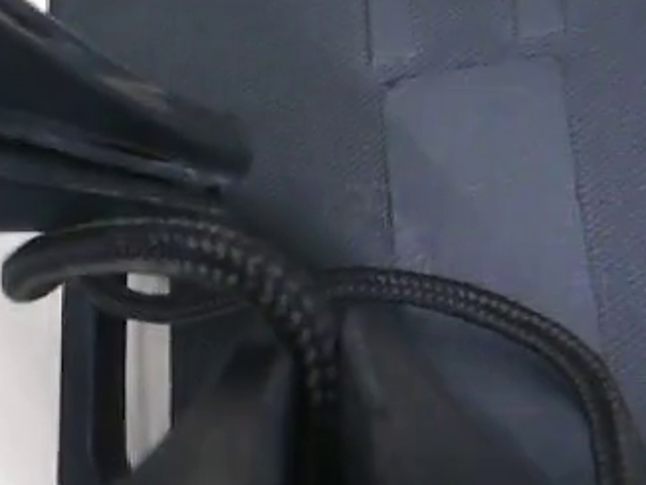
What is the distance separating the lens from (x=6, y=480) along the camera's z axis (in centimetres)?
31.4

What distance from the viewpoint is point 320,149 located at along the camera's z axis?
23.4 centimetres

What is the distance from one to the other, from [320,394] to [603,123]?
13.2 cm

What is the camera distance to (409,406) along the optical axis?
9.4cm

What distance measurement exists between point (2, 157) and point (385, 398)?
0.077 m

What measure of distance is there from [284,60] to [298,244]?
4.8cm

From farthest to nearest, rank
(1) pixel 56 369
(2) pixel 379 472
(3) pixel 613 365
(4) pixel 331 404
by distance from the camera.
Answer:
(1) pixel 56 369
(3) pixel 613 365
(4) pixel 331 404
(2) pixel 379 472

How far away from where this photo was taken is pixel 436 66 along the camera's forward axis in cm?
23.1

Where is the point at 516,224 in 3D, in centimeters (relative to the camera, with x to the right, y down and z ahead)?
(4.3, -0.4, 21.9)

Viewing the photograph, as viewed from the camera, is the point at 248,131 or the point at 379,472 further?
the point at 248,131

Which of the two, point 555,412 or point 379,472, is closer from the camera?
point 379,472

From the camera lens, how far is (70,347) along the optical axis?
0.868 feet

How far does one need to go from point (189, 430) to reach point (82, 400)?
18.1cm

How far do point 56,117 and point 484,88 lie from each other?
11.3cm

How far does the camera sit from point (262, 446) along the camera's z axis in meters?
0.085

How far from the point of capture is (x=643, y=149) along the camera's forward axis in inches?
8.48

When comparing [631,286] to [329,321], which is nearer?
[329,321]

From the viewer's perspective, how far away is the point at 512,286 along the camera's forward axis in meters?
0.217

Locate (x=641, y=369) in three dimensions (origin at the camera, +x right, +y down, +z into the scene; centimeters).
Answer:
(6.5, 2.6, 20.8)

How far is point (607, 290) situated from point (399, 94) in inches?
2.54

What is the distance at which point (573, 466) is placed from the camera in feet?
0.694

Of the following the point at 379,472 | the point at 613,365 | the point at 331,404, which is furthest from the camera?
the point at 613,365

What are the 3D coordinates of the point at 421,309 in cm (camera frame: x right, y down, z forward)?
(2.2, 1.5, 22.2)
